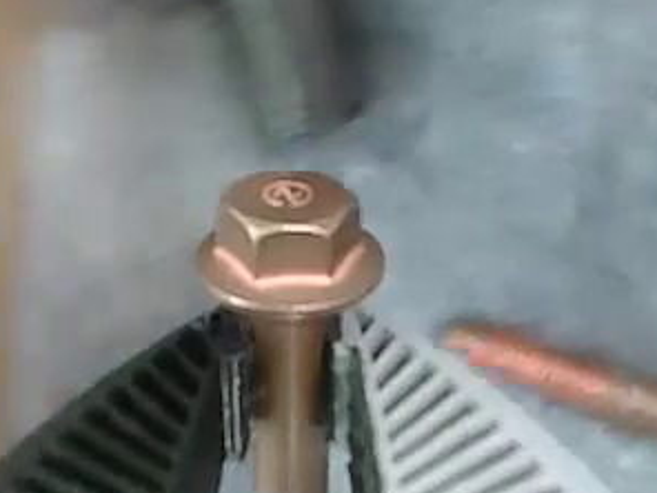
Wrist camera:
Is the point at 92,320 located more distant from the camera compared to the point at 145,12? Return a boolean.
True
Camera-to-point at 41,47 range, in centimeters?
That's 17 cm.
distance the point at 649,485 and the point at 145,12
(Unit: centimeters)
approx 12 cm
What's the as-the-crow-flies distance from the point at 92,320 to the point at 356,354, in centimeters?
Roughly 9 cm.
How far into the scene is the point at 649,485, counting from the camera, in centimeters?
18 cm or so.
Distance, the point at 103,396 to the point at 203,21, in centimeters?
Around 8 cm.
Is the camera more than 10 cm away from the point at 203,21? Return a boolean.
True
